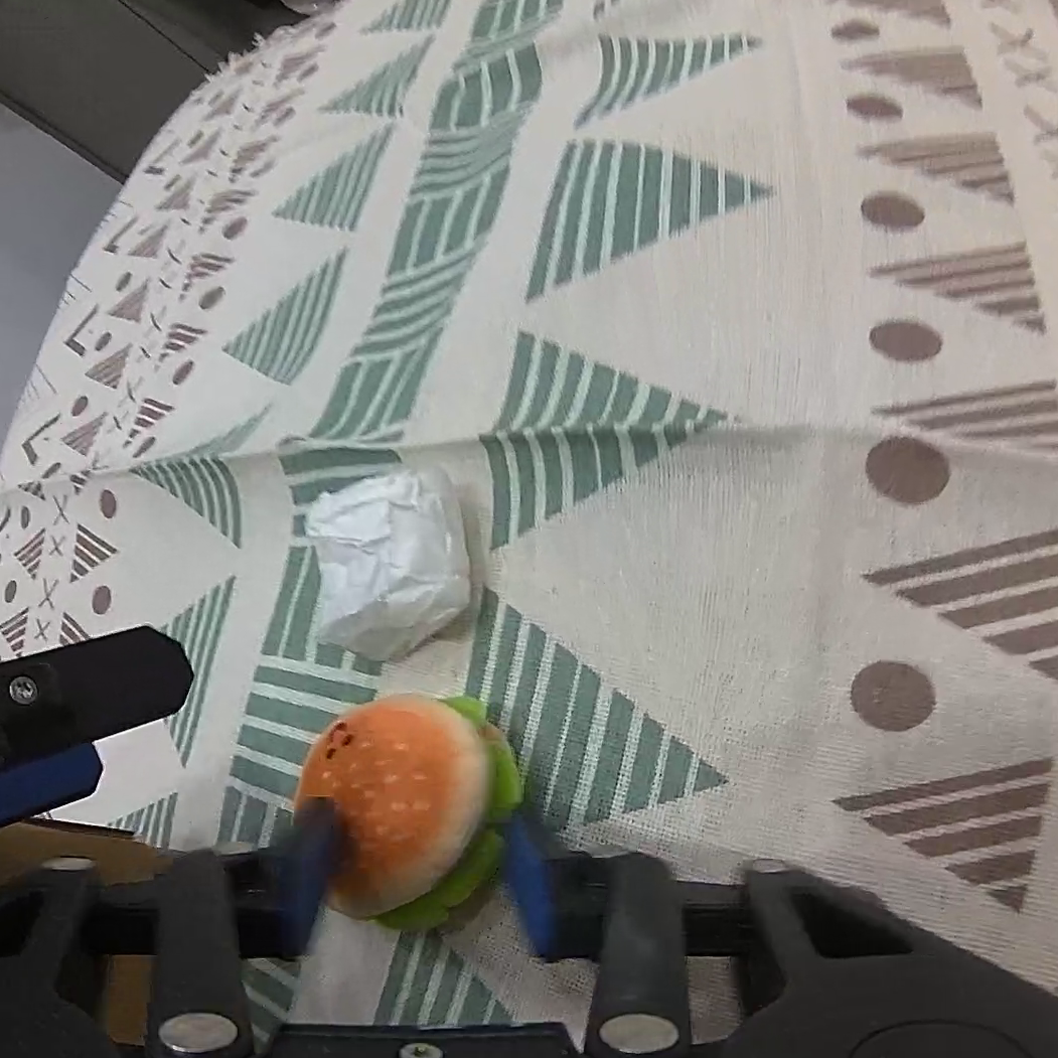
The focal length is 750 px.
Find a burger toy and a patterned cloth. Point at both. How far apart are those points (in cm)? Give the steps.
Burger toy: at (418, 773), depth: about 13.9 cm
Patterned cloth: at (787, 314), depth: about 15.7 cm
Difference in the image plane: about 13.8 cm
Depth difference = 15.7 - 13.9 = 1.8 cm
Total distance = sqrt(difference in the image plane^2 + depth difference^2) = sqrt(13.8^2 + 1.8^2) = 13.9 cm
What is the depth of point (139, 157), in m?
1.269
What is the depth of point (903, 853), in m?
0.121
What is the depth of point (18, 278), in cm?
123.0
